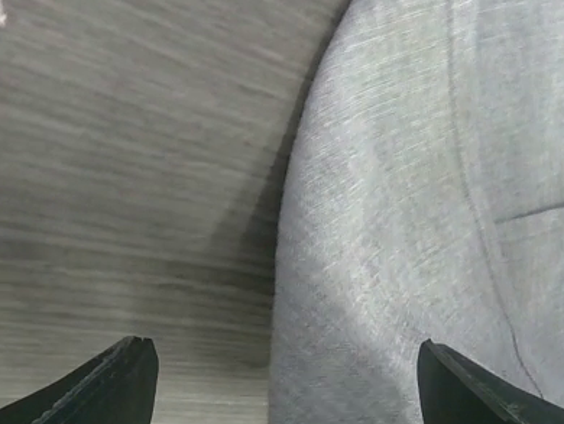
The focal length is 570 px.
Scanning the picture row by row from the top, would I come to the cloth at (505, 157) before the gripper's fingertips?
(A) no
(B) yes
B
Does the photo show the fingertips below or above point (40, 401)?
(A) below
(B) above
B
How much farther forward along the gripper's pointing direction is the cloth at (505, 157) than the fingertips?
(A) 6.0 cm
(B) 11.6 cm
B
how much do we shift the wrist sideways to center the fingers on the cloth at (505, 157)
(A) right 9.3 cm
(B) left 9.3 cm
A
